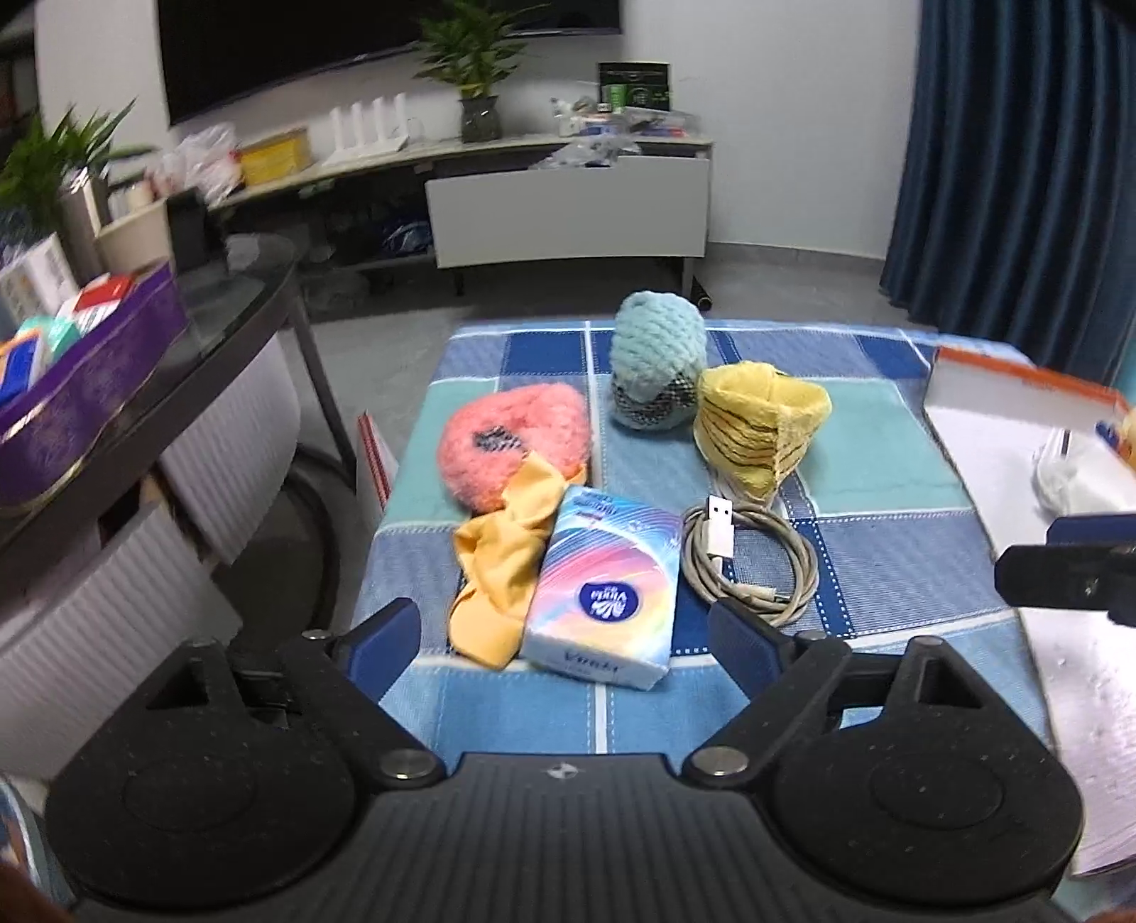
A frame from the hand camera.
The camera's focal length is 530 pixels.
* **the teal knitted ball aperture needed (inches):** 2
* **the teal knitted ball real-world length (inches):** 3
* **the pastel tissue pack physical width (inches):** 2
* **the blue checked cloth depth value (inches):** 11
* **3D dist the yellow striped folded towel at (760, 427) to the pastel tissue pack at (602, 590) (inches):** 4
